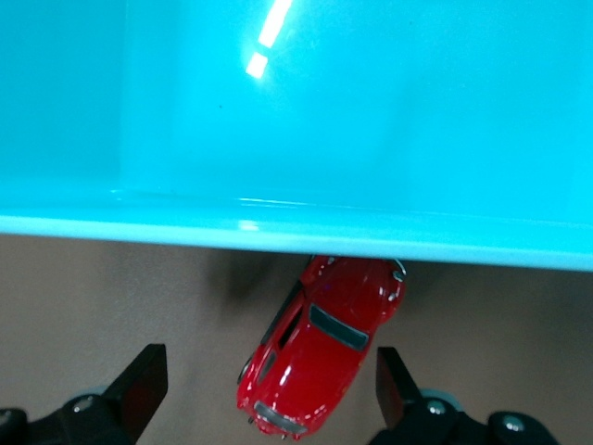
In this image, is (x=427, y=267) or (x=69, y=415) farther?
(x=427, y=267)

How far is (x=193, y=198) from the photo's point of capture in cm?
18.2

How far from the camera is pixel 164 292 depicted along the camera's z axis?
7.39 inches

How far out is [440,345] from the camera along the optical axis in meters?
0.192

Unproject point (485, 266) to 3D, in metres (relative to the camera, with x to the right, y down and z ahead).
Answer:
(0.099, 0.023, 0.189)

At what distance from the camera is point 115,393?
0.113 m

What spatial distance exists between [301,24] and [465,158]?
107 mm

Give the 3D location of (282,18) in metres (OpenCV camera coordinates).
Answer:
(-0.008, -0.104, 0.179)

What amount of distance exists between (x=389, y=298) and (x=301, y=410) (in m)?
0.065

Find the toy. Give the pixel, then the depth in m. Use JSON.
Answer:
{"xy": [324, 345], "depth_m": 0.159}

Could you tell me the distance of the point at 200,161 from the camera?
7.17 inches

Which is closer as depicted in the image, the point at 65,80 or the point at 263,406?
the point at 65,80

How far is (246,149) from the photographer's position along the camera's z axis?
7.18 inches

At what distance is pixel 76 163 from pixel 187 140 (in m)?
0.052

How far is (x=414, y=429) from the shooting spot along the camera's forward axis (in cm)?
9.4

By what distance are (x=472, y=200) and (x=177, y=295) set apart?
161 mm

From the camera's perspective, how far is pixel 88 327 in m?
0.188
